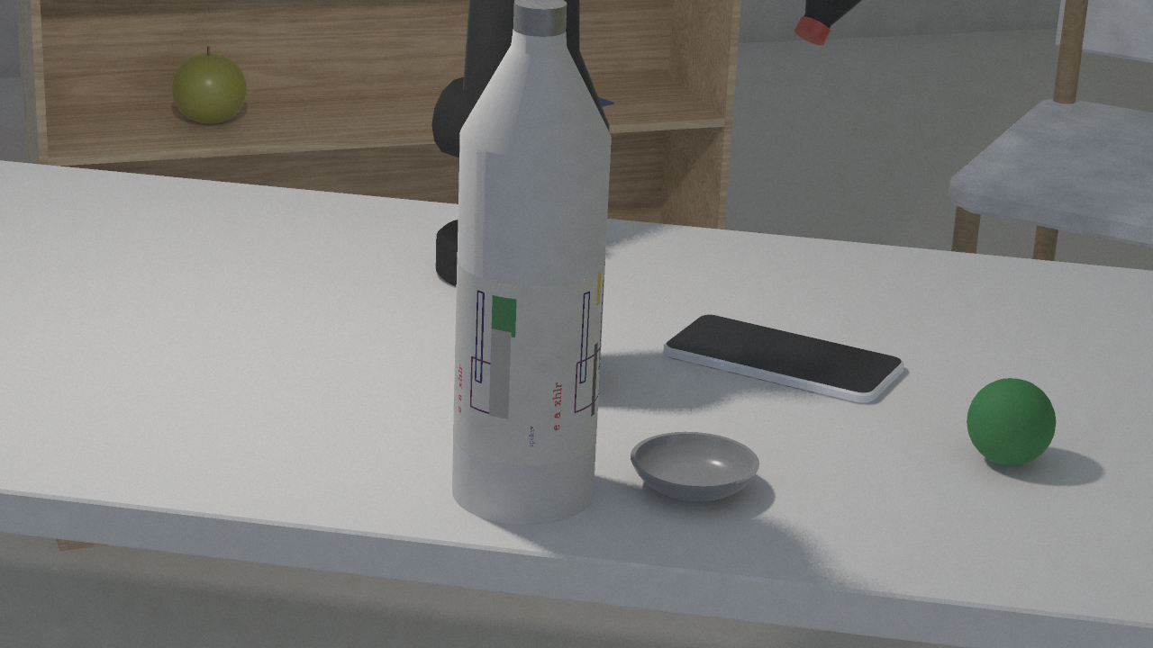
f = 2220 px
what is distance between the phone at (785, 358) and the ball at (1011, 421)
about 0.21 m
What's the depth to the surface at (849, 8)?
about 2.01 m
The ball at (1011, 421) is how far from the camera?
about 1.41 m
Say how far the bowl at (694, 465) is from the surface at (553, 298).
about 0.19 m
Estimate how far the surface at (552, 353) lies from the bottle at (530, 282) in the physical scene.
about 0.05 m
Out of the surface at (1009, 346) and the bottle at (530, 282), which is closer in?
the bottle at (530, 282)
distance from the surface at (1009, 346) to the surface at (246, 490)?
about 0.59 m
